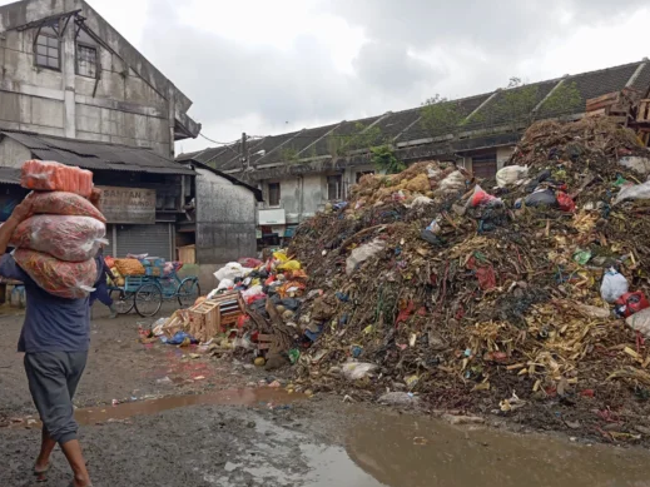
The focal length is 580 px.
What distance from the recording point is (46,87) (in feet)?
61.3

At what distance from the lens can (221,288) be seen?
1135 cm

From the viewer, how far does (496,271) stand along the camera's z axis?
6812 millimetres

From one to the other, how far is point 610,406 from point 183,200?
49.8 ft

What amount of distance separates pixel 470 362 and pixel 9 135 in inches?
574

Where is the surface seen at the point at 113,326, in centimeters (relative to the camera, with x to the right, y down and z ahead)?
(-401, 156, 1110)

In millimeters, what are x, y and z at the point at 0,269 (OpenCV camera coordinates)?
(-1854, 149, 3359)

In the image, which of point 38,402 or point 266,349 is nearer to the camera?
point 38,402

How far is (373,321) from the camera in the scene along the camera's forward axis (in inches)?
281

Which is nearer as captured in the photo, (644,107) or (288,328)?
(288,328)

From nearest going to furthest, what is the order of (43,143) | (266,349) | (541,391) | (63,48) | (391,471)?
(391,471)
(541,391)
(266,349)
(43,143)
(63,48)

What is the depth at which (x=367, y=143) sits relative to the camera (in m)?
22.5

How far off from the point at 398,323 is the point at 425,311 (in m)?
0.35

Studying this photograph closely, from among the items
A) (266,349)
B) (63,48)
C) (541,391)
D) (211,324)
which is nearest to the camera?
(541,391)

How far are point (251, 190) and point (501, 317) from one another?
14631mm

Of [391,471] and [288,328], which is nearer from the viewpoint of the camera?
[391,471]

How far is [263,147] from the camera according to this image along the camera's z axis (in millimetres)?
29991

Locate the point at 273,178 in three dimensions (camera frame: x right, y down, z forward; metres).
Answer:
(-2.26, -2.87, 25.45)

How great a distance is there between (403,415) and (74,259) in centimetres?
335

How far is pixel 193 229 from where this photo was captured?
60.7 ft

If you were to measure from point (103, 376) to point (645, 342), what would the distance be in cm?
610

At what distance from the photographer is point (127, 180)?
16.9m

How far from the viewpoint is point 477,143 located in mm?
17980
